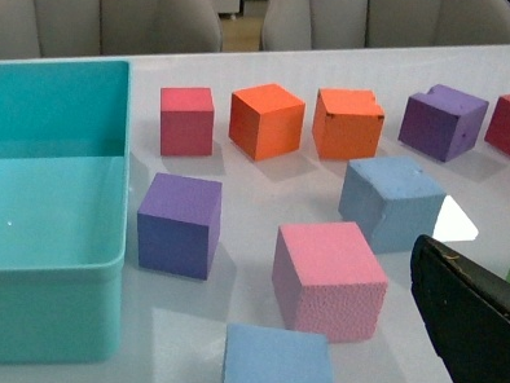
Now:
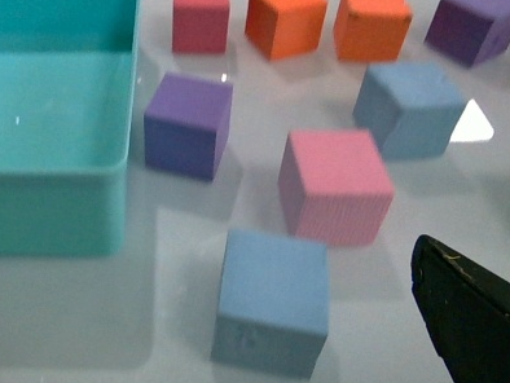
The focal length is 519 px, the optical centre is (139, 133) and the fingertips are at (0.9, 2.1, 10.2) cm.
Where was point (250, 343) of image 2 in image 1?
out of view
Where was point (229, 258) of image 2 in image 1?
[230, 354]
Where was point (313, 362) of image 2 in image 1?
out of view
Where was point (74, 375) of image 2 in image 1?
out of view
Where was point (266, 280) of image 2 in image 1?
[270, 375]
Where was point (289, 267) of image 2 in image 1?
[291, 361]
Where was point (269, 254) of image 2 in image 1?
[271, 348]
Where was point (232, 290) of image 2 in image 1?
out of view
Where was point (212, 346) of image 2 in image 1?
out of view
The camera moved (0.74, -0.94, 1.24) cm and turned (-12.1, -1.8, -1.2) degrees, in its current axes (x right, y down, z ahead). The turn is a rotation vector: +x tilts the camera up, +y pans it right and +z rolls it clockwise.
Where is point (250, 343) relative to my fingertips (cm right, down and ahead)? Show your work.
Same point in image 1: out of view, so can't triangulate
Depth by eye: about 28.8 cm
Right of the camera: about 6.2 cm
Down from the camera: about 11.8 cm
Offset = (right, down, depth) - fingertips = (6.2, 11.8, 28.8) - (0.9, 2.1, 10.2) = (5.3, 9.7, 18.6) cm
Between the fingers? no
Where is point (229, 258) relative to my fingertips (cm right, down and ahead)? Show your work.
Same point in image 1: (230, 354)
Lens distortion: small, but there's too little parallax to triangulate reliably
Depth by eye: about 30.0 cm
Right of the camera = (x - centre x) * depth / focal length = (229 - 139) * 30.0 / 519 = 5.2 cm
Down from the camera = (y - centre y) * depth / focal length = (258 - 133) * 30.0 / 519 = 7.2 cm
Offset = (right, down, depth) - fingertips = (5.2, 7.2, 30.0) - (0.9, 2.1, 10.2) = (4.3, 5.1, 19.8) cm
Between the fingers? no
